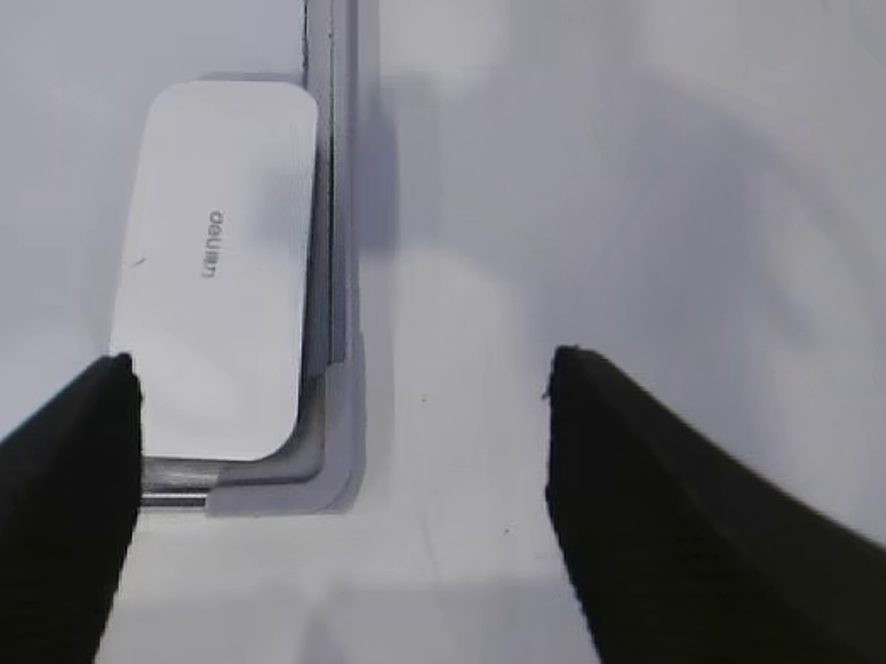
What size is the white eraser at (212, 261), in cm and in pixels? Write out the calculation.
Real size ≈ 13.4 cm
Edge pixels: (198, 457), (225, 82)
Size in pixels = √((225 − 198)² + (457 − 82)²) = 376 px
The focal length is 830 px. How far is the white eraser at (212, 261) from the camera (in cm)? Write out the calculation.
Depth = focal length × real size / size in pixels = 830 × 13.4 / 376 = 29.6 cm
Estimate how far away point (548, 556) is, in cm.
27.8
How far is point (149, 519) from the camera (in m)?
0.287
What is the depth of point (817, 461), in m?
0.285
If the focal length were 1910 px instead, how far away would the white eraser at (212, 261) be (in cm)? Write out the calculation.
Depth = focal length × real size / size in pixels = 1910 × 13.4 / 376 = 68.1 cm
